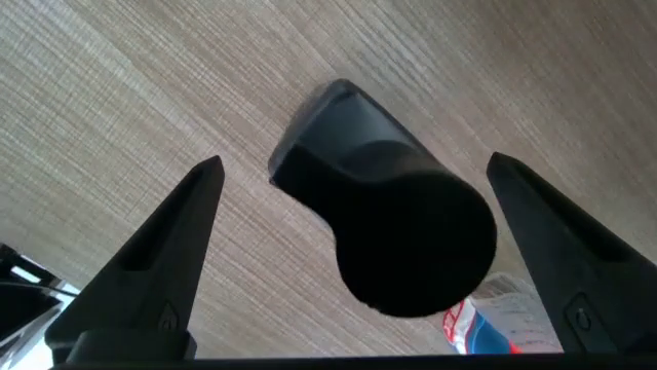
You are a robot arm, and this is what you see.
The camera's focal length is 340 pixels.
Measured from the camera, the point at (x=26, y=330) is 50.5 centimetres away.
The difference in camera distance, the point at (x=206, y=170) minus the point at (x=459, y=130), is -7.7 centimetres.
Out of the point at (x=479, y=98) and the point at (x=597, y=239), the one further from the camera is the point at (x=479, y=98).
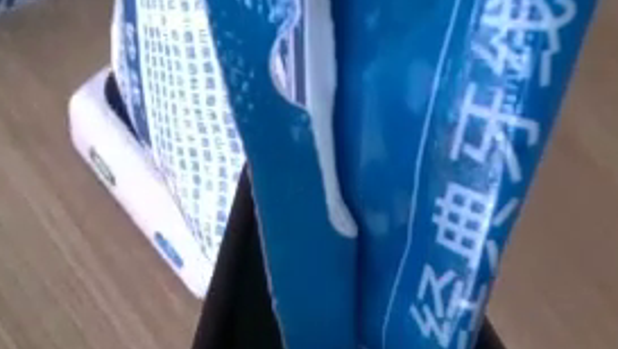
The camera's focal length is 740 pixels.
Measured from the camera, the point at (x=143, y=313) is 31.2 centimetres away.
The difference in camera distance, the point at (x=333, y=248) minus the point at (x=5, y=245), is -23.3 centimetres.
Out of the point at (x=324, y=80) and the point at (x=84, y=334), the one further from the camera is the point at (x=84, y=334).
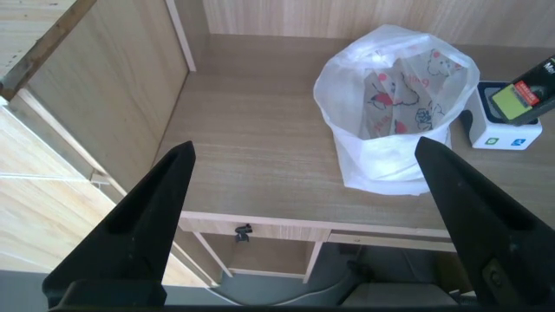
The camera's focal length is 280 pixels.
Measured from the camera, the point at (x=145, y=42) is 44.1 centimetres away.
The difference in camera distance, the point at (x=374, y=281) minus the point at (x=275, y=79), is 41.9 centimetres.
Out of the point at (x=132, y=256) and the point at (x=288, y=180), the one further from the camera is the point at (x=288, y=180).
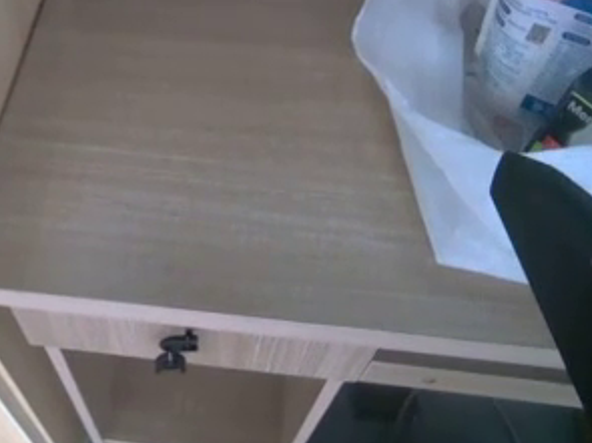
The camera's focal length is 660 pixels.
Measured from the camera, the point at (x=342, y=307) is 46.2 centimetres away.
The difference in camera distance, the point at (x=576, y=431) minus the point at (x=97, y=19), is 59.9 centimetres.
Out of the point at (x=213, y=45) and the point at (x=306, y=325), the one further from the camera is the point at (x=213, y=45).
